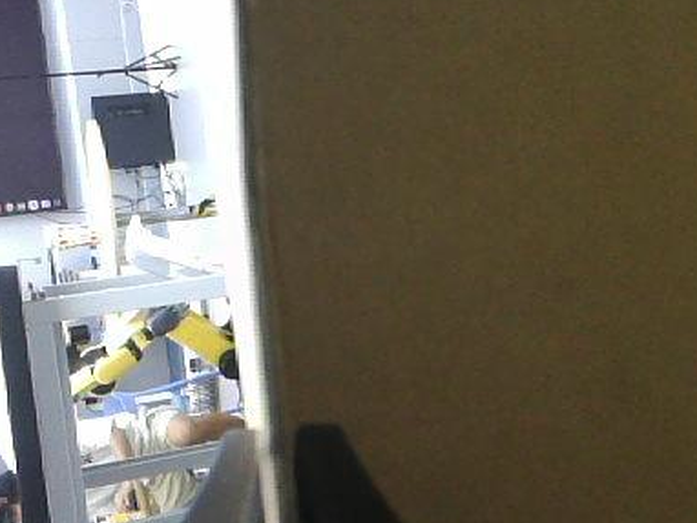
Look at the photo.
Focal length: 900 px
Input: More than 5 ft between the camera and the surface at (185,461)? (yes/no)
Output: yes
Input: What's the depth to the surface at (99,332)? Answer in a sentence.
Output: Along the camera's viewing axis, the surface at (99,332) is 10.7 ft out.
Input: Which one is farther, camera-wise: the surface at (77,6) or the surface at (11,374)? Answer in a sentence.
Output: Of the two, the surface at (77,6) and the surface at (11,374), the farther is the surface at (77,6).
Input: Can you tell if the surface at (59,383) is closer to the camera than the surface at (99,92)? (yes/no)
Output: yes
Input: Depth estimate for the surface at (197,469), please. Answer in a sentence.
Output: The z-distance from the camera to the surface at (197,469) is 8.9 ft.
